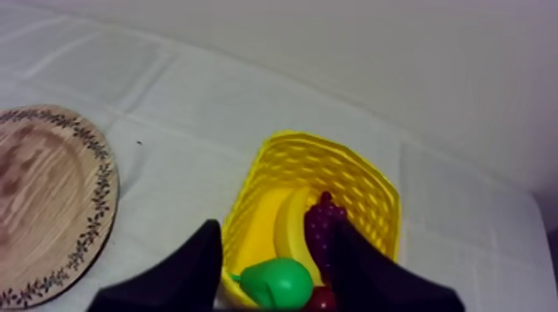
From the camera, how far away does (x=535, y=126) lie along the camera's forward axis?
0.555m

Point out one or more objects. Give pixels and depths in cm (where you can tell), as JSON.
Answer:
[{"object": "pear", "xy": [278, 281]}, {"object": "yellow basket", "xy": [366, 191], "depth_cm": 40.1}]

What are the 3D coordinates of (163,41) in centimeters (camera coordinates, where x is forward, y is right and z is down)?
(55.1, -23.5, -22.0)

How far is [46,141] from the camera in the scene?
0.362 metres

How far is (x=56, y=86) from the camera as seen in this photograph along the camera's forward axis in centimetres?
42.0

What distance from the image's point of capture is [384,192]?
38.4cm

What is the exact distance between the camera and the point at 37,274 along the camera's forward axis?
0.862ft

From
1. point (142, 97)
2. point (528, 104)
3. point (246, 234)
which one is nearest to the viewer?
point (246, 234)

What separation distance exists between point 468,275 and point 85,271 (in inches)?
22.07

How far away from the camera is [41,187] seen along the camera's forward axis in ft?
1.070

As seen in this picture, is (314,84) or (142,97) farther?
(314,84)

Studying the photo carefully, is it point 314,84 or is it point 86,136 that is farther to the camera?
point 314,84

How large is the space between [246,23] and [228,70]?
0.090 m

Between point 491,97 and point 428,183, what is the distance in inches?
8.71

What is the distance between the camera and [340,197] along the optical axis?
42.7cm

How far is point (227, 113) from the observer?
49.6 centimetres

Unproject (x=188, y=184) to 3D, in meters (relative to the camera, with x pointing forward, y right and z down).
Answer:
(0.405, -0.130, 0.036)

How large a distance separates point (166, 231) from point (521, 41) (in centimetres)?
65.5
